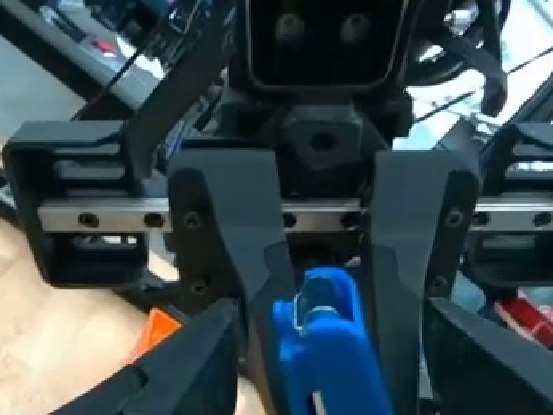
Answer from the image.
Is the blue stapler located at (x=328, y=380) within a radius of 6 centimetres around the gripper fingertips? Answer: yes
